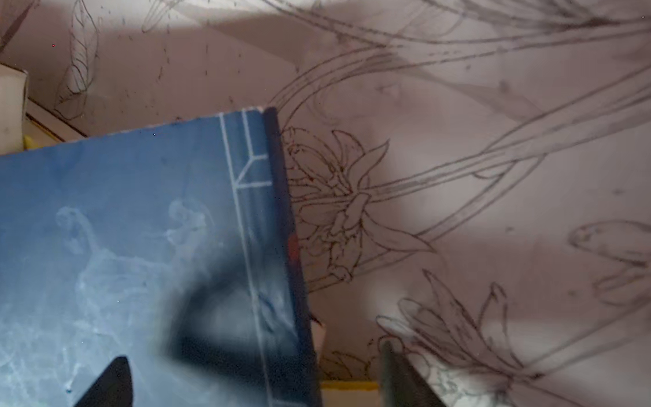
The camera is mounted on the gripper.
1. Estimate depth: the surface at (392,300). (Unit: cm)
11.7 centimetres.
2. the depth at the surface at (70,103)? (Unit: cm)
18.8 centimetres.
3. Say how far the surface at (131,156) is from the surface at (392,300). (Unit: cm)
7.9 centimetres.
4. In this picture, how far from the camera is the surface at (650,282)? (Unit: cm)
9.0 centimetres.
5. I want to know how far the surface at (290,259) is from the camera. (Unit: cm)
9.0 centimetres.
